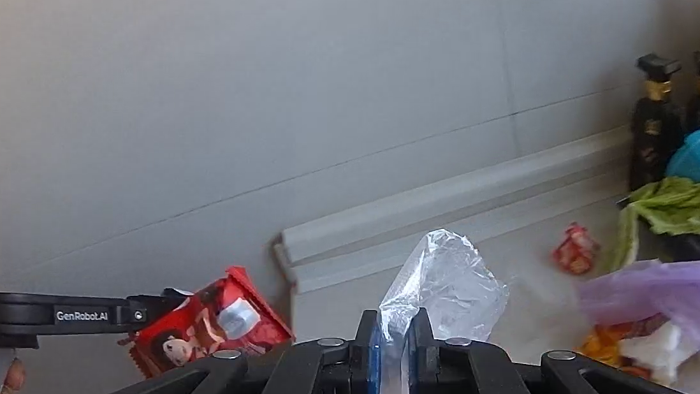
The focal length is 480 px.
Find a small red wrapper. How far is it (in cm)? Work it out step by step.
Pixel: (577, 253)
Opposite edges: (566, 271), (589, 232)
Span in pixels = sqrt((589 - 566)^2 + (271 - 232)^2) = 45 px
Real span ≈ 4.0 cm
Depth = focal length * real span / span in pixels = 480 * 4.0 / 45 = 42.7 cm
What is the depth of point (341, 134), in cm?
43.0
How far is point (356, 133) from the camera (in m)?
0.431
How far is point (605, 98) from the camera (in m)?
0.458
